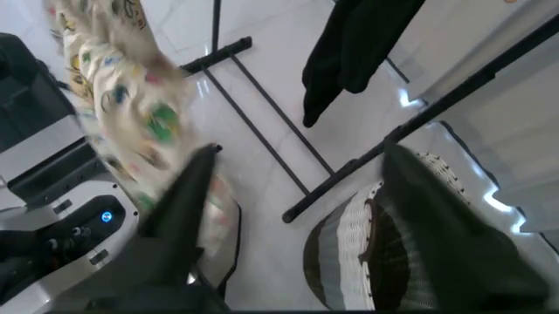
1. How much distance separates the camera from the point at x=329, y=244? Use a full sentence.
The camera sees the point at x=329, y=244 at a depth of 0.796 m.
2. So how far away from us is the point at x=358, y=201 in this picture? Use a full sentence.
The point at x=358, y=201 lies at roughly 0.706 m from the camera.
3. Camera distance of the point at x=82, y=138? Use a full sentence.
The range from the camera to the point at x=82, y=138 is 0.481 m.
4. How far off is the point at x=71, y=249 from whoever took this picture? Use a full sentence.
The camera is separated from the point at x=71, y=249 by 0.447 m.
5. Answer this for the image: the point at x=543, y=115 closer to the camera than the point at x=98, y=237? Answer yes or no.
no
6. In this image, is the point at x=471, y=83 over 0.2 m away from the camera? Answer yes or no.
yes
